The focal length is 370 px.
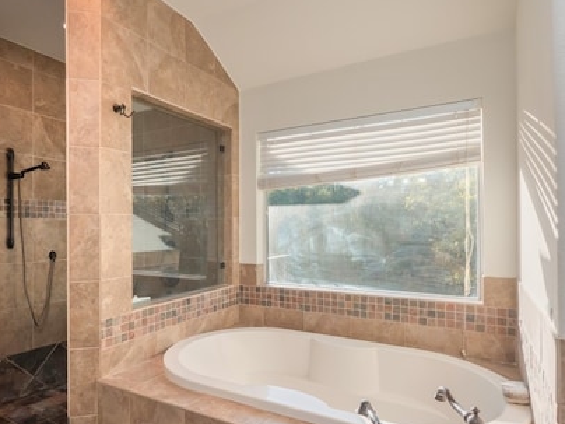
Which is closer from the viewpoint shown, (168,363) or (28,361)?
(168,363)

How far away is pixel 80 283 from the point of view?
1.72 metres

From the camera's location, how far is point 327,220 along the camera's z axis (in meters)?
2.69

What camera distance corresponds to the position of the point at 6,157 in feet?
8.59

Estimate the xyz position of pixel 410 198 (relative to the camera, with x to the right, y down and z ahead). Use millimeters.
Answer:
(779, -78, 2440)

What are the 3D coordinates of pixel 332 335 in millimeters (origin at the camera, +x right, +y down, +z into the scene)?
(316, 829, 2508)

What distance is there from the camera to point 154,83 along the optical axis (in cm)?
215

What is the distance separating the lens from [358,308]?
96.6 inches

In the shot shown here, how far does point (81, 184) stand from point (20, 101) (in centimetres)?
157

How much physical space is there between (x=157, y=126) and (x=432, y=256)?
1.87 m

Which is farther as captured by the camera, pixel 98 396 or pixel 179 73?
pixel 179 73

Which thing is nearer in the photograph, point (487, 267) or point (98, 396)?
point (98, 396)

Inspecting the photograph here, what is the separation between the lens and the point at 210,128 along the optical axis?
9.02ft

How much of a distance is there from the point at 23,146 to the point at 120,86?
1403mm

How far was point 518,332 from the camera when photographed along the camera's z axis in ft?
6.55

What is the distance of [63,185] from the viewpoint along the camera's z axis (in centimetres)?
300

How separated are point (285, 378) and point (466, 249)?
1375 millimetres

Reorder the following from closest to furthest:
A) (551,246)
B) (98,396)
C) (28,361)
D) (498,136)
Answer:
(551,246)
(98,396)
(498,136)
(28,361)

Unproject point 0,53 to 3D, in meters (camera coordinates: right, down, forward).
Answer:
(-2.07, -1.15, 2.59)

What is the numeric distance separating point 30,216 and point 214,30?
1973 mm

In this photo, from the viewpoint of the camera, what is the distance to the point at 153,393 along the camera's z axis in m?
1.61

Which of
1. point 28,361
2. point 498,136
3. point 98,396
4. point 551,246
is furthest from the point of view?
point 28,361

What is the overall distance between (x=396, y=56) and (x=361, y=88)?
0.85 feet
